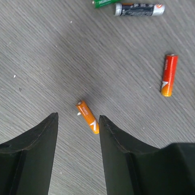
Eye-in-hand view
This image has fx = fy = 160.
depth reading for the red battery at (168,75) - 15.9 centimeters.
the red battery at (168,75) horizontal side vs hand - Right.
